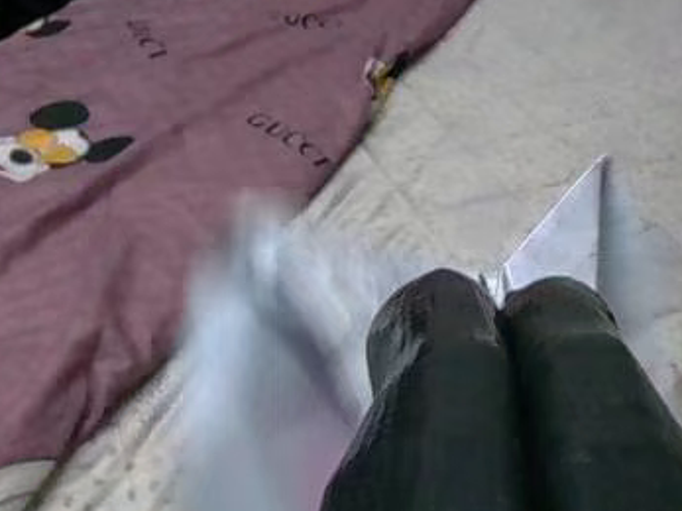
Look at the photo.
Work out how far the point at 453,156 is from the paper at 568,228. About 27.1 inches.
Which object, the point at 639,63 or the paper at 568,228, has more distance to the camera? The point at 639,63.
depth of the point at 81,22 About 39.5 inches.
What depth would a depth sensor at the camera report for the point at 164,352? About 23.4 inches.
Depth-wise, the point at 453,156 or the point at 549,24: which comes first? The point at 453,156.
